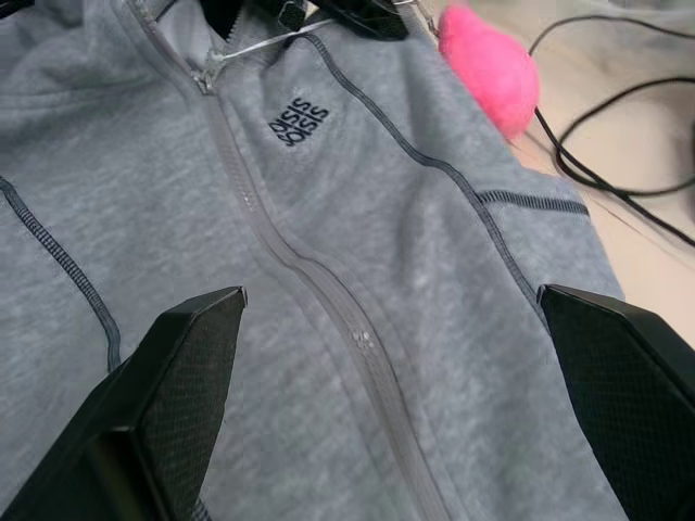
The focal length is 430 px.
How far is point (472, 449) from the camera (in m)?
0.152
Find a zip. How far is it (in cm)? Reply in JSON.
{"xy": [314, 282], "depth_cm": 19.2}
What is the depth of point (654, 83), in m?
0.381
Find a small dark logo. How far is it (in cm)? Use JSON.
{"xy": [297, 122], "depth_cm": 24.7}
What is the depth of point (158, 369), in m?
0.064
